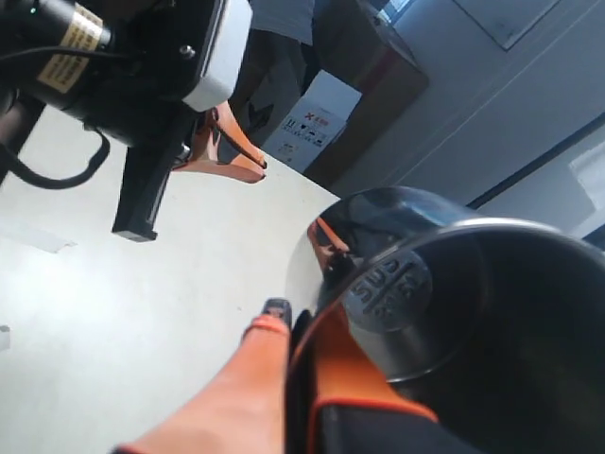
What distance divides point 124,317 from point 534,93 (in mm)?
1371

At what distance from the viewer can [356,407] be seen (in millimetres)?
71

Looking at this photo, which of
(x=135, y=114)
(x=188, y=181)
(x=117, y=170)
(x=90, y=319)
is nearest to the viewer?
(x=135, y=114)

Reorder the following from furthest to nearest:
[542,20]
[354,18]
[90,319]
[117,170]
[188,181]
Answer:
[354,18] > [542,20] > [188,181] > [117,170] > [90,319]

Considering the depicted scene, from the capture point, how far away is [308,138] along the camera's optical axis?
161.3 centimetres

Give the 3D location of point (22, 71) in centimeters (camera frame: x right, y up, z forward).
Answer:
(-13.6, 6.6, 23.0)

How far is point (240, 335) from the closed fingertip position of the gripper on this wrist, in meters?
0.410

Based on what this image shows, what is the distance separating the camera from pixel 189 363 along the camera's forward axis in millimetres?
443

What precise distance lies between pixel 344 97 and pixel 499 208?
65.7 cm

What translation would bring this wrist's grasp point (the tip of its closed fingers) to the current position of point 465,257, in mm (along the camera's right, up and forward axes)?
(53, 16, 29)

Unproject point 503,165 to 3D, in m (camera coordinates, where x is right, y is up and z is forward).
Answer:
(0.595, 0.125, 1.381)

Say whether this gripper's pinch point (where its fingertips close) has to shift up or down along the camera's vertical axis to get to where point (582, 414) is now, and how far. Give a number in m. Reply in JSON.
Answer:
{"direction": "down", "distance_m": 0.021}

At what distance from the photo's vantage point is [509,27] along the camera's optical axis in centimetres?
158.9

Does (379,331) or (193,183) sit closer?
(379,331)

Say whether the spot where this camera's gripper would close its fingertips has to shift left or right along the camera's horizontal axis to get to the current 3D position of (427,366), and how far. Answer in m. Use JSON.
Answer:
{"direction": "right", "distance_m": 0.042}

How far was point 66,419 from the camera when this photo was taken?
0.341 metres

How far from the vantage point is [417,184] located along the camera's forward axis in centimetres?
161.9

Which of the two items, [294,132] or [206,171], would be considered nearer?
[206,171]

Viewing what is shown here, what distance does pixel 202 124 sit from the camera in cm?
30.3

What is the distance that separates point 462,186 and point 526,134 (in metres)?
0.230

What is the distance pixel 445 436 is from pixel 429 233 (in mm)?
36

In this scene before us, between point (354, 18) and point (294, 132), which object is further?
point (354, 18)

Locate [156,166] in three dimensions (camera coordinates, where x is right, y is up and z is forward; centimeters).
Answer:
(-8.6, 2.4, 27.8)

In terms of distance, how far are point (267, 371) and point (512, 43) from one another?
1.723 metres

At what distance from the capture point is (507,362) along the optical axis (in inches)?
5.53

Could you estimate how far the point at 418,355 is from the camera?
157 mm
